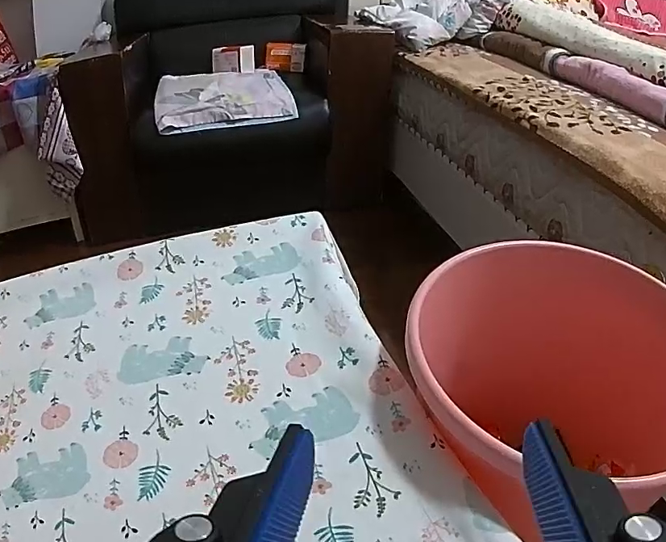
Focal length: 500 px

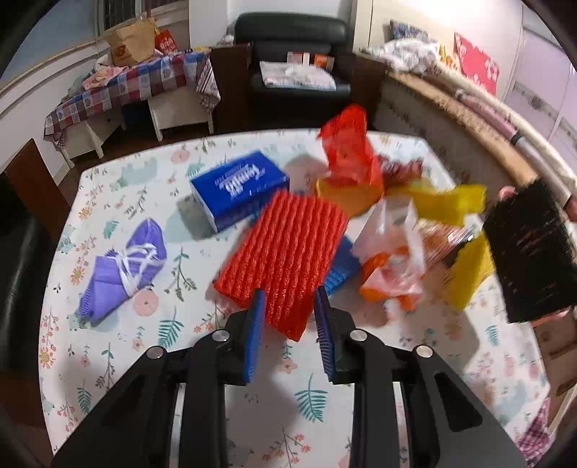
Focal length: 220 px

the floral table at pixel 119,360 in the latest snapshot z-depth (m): 0.106
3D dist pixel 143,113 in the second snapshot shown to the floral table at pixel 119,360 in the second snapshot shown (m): 1.859
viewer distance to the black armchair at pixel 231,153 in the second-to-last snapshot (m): 1.254
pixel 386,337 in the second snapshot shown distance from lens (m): 0.134
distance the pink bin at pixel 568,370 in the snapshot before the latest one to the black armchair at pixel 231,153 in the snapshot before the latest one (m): 1.057
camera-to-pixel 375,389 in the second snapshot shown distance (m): 0.051
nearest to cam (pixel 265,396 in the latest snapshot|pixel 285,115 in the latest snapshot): pixel 265,396 in the latest snapshot
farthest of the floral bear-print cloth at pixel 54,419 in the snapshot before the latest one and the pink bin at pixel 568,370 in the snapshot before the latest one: pink bin
